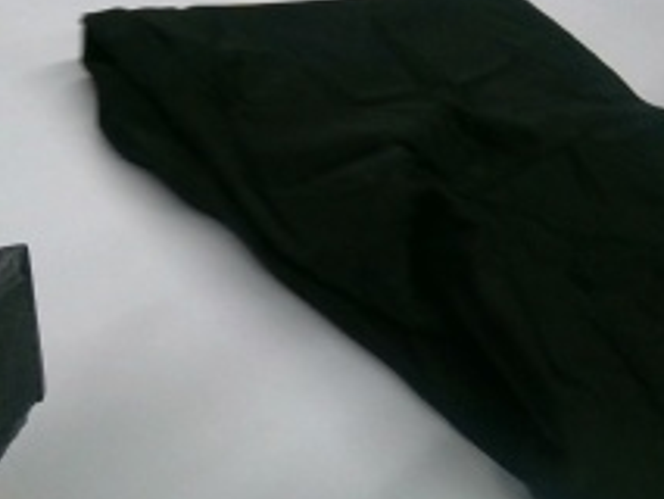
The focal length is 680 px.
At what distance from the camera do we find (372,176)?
0.779ft

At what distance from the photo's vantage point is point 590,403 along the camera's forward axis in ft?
0.631

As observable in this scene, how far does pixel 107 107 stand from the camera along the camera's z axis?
0.236 metres

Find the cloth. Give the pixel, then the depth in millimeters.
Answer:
(459, 226), 226 millimeters

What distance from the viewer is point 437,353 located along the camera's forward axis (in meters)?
0.195

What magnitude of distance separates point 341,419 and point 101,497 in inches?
2.43

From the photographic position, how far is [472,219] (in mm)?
230

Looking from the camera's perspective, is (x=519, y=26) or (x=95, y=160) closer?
(x=95, y=160)

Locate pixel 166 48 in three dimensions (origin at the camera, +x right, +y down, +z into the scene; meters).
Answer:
(-0.065, -0.079, 0.261)

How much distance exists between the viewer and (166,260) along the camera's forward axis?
8.10 inches

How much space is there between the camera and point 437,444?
0.586 ft

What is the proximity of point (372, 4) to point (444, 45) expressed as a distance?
0.043 m

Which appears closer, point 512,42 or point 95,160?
point 95,160

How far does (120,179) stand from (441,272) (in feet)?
0.363

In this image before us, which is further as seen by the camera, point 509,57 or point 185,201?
point 509,57

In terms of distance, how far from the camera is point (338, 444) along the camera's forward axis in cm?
17.4

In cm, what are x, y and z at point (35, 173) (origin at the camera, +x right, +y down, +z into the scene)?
(-9.9, -2.6, 22.1)

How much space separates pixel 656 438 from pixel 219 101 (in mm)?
179
